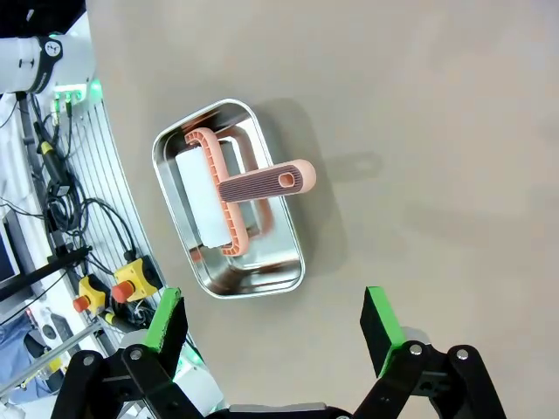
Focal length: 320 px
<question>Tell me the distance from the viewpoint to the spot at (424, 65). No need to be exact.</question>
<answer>9 in.</answer>
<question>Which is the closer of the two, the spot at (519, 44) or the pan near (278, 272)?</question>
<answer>The spot at (519, 44).</answer>
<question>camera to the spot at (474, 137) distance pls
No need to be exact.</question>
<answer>9 in.</answer>
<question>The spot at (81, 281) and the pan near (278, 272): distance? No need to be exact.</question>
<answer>26 in.</answer>
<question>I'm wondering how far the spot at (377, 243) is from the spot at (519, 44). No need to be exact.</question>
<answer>10 in.</answer>
